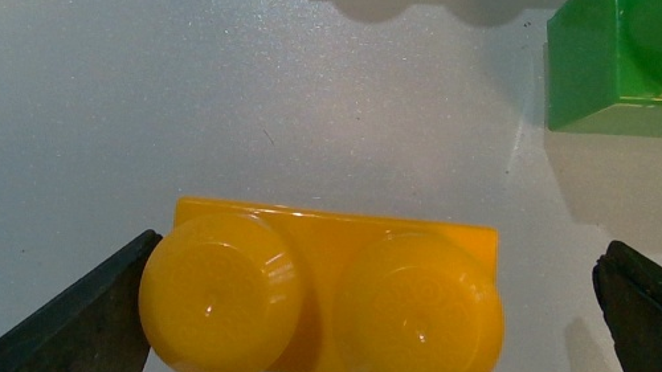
<question>How much space is there between your fingertips and the yellow block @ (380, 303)? [centimetres] Answer in a sentence.</question>
<answer>The yellow block is located 2.6 cm from the end effector's fingertips.</answer>
